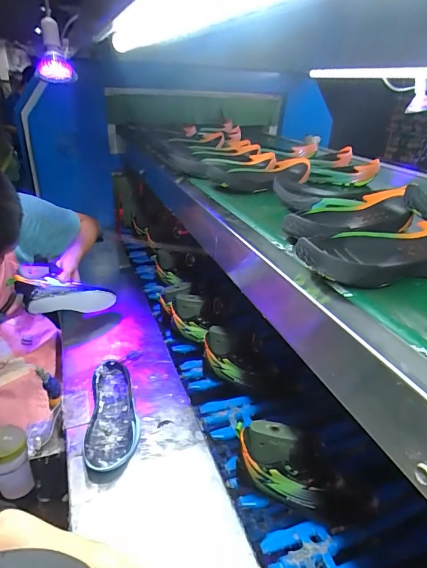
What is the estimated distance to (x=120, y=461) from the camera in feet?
2.044

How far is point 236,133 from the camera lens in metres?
1.440

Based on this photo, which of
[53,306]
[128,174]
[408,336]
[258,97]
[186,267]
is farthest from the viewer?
[258,97]

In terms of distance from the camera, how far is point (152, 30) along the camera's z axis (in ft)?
2.039

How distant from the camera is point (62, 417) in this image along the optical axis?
0.716 m

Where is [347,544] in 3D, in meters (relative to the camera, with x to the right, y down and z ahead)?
(0.208, 0.406, 0.573)

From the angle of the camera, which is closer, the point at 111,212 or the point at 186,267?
the point at 186,267

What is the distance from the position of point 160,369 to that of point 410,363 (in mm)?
635

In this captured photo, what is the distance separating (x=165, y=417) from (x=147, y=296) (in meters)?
0.552

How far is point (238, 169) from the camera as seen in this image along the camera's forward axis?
33.96 inches

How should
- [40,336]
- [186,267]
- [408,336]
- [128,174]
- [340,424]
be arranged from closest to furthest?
[408,336] → [340,424] → [40,336] → [186,267] → [128,174]

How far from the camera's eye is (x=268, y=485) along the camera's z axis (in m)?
0.605

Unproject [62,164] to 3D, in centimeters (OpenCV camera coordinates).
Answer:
(-65.9, -52.4, 160.7)

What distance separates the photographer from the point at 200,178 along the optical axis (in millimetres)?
862

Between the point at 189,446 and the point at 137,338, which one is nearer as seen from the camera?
the point at 189,446

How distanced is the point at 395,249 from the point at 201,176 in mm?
512

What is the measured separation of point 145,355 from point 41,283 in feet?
1.002

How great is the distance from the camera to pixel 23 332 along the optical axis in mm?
1002

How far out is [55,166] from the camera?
1.597 m

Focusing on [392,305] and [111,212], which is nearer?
[392,305]

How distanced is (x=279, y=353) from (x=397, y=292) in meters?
0.406

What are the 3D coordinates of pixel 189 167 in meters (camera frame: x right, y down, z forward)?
(-0.058, -0.276, 0.869)

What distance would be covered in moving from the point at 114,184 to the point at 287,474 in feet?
4.728
